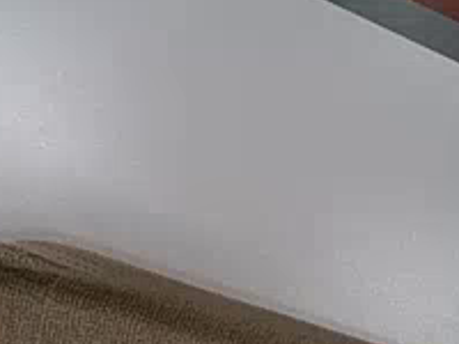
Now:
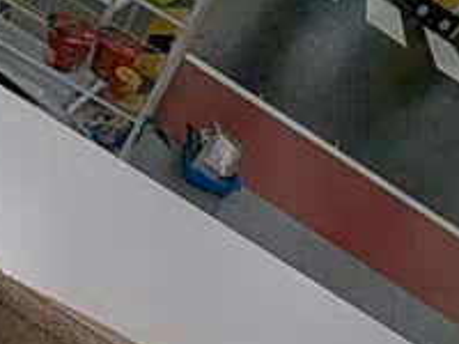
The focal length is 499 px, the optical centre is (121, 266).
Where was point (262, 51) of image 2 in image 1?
out of view
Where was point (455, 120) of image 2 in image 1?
out of view
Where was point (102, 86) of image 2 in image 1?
out of view
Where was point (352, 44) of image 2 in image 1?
out of view
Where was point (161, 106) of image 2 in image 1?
out of view
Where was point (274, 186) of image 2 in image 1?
out of view
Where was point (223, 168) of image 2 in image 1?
out of view
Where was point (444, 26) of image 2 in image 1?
out of view
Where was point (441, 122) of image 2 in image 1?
out of view
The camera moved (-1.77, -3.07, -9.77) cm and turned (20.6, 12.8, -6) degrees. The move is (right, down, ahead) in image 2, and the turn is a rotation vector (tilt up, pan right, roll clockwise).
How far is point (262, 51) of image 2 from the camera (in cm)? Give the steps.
Same point in image 1: out of view, so can't triangulate
Estimated depth ~ 338.8 cm
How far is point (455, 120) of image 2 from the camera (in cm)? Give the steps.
Same point in image 1: out of view, so can't triangulate
Estimated depth ~ 430.3 cm
